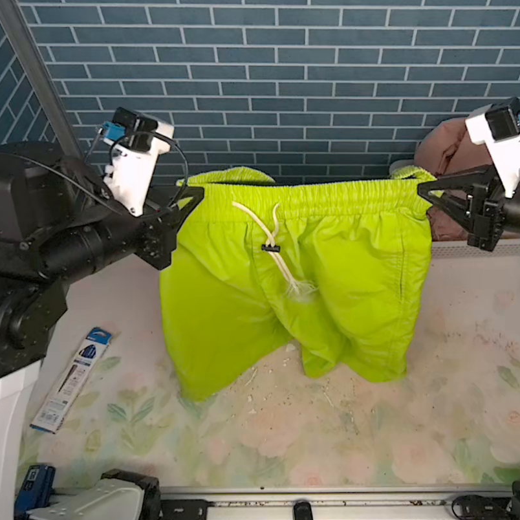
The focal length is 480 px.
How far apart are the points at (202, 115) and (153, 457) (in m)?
0.73
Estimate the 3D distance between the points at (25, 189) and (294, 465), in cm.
67.0
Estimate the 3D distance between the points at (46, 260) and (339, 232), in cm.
32.9
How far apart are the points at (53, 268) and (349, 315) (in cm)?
46.3
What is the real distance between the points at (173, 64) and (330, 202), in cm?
62.8
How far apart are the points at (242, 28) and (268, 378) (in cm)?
69.4
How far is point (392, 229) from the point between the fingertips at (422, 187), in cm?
6.8
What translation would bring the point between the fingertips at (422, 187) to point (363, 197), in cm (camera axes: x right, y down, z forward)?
-7.0, 1.2, 0.0
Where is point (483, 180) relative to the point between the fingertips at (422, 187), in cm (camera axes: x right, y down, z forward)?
4.8, -0.2, -6.7
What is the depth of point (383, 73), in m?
1.03
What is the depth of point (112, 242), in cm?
43.8
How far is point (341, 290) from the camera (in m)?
0.70
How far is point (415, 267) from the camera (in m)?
0.66
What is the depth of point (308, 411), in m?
0.88
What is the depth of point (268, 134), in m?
1.17
